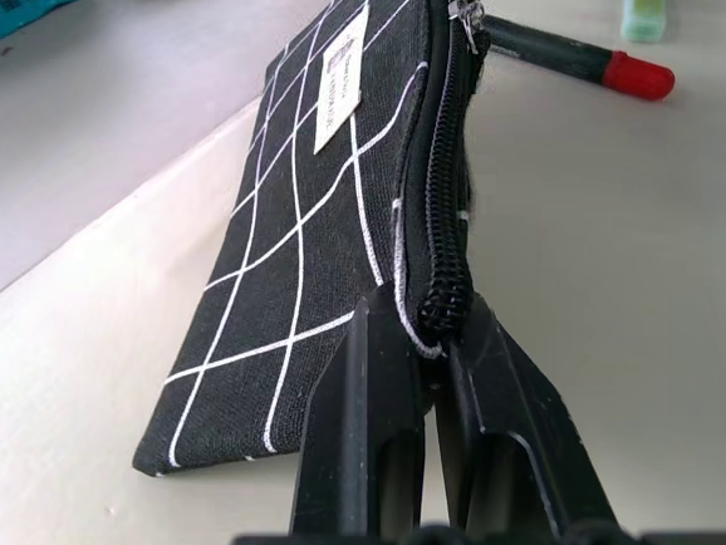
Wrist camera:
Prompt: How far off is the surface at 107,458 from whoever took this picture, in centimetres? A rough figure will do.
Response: 15

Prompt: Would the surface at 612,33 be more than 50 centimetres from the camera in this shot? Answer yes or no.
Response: No.

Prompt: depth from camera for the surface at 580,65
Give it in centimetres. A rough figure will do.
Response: 27

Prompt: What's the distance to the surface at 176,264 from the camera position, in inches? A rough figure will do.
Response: 8

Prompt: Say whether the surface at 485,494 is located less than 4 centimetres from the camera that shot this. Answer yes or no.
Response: No.

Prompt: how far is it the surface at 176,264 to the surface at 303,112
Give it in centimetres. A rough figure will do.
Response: 8

